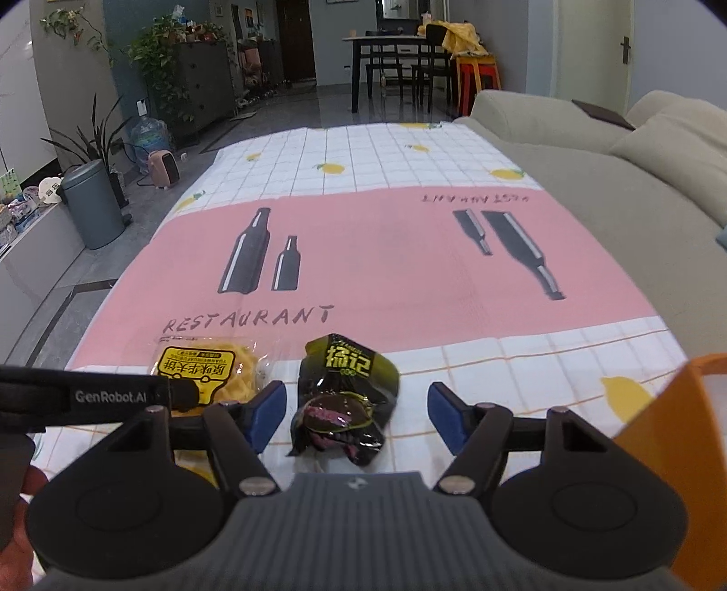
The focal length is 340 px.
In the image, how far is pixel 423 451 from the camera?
0.194m

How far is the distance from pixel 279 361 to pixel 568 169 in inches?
24.83

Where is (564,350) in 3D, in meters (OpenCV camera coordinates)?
(0.167, 0.035, 0.239)

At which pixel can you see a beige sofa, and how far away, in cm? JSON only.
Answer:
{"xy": [613, 182], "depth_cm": 49.2}

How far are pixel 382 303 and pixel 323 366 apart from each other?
0.308 feet

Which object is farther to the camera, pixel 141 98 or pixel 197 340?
pixel 141 98

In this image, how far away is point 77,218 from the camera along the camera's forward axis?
3.768 ft

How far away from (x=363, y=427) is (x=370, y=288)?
151mm

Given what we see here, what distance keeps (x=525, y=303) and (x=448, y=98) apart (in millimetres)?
3287

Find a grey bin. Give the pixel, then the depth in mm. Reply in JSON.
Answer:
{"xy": [92, 205], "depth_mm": 1150}

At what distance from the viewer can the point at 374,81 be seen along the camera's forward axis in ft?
12.135

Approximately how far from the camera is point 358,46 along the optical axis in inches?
93.10

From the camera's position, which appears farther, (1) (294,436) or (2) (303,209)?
(2) (303,209)

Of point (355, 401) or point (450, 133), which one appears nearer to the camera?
point (355, 401)

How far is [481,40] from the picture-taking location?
2.121m

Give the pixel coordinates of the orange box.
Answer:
[672,435]

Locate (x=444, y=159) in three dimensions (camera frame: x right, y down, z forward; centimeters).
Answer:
(15.3, -26.4, 55.4)

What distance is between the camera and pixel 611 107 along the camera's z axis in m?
1.699

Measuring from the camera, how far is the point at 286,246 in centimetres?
36.7

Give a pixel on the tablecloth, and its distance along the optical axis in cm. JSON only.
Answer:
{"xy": [385, 255], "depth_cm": 34.3}

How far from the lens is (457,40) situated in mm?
1981
